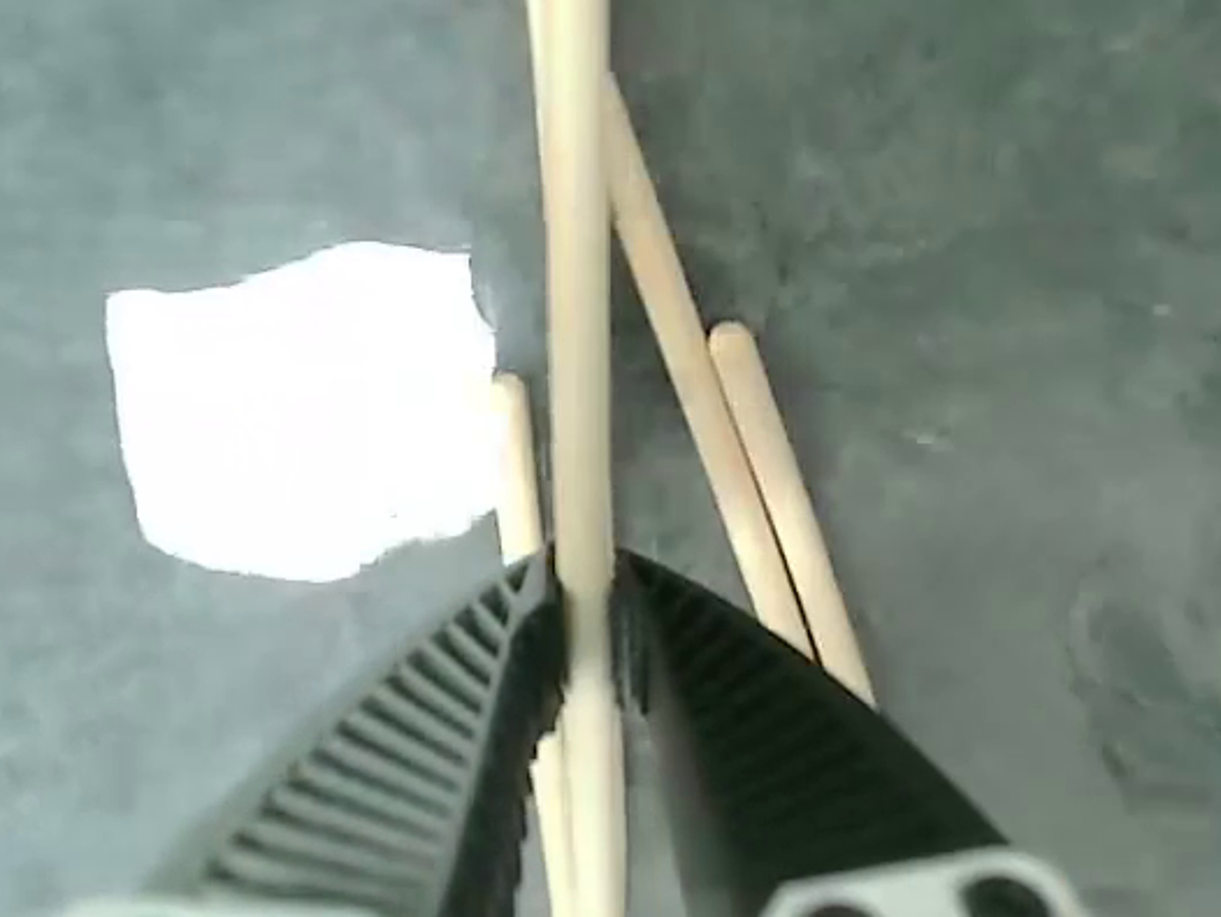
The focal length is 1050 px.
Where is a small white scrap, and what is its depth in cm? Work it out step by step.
Location: (309, 430)
Edge pixels: (124, 458), (487, 381)
Apparent size = √((487 − 124)² + (458 − 381)²) = 371 px
Actual size ≈ 5.1 cm
Distance from the camera = focal length × actual size ÷ apparent size = 1050 × 5.1 ÷ 371 = 14.4 cm
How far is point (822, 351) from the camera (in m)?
0.139
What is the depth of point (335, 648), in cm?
15.7
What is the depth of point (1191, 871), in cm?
18.0
